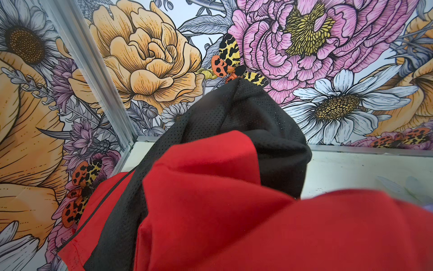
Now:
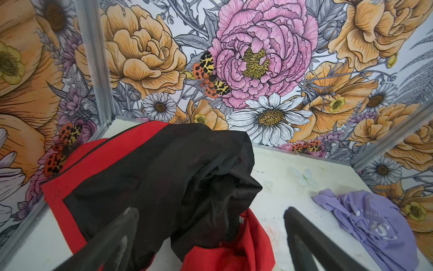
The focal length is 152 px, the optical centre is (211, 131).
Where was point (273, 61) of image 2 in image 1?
[341, 19]
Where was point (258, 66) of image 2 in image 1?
[313, 35]
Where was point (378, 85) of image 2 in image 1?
out of view
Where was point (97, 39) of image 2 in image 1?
[92, 58]
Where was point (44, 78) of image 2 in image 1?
[32, 125]
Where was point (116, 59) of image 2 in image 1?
[121, 76]
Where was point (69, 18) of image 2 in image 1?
[49, 42]
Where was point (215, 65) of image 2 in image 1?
[241, 51]
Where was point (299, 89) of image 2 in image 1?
[392, 53]
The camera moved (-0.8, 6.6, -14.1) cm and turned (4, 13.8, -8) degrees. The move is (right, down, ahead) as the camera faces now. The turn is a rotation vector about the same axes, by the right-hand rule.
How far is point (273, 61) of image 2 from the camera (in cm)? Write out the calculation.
In image 1: (341, 19)
Lens distortion: small, but non-square pixels can throw off triangulation
Depth ≈ 51.2 cm
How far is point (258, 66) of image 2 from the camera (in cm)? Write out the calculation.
In image 1: (313, 35)
Lens distortion: small, but non-square pixels can throw off triangulation
Depth ≈ 52.1 cm
